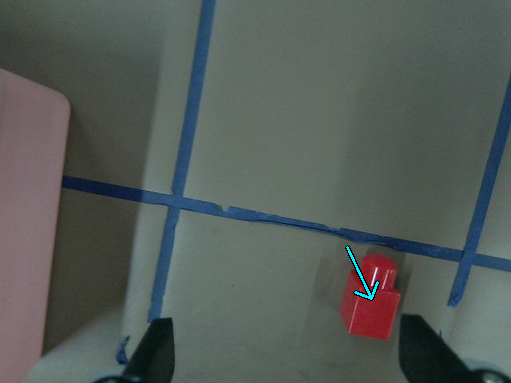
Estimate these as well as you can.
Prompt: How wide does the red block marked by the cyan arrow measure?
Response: 4 centimeters

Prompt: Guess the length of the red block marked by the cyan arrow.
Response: 6 centimeters

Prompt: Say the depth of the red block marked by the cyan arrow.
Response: 27 centimeters

